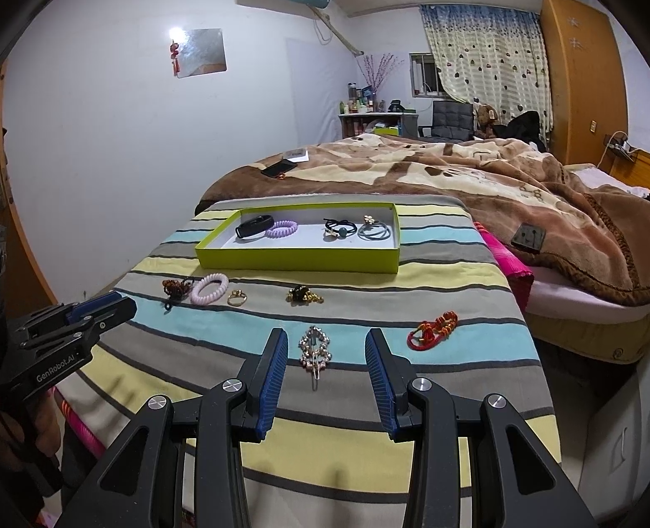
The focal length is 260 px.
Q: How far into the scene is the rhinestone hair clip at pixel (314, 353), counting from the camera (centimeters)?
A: 21.0 cm
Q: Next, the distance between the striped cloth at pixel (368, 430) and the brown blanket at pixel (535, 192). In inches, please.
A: 38.3 in
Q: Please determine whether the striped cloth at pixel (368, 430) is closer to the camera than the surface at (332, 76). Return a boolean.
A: True
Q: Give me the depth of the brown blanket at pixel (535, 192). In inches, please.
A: 26.3 in
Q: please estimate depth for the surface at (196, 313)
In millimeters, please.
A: 268 mm
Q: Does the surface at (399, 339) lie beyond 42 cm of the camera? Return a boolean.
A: False
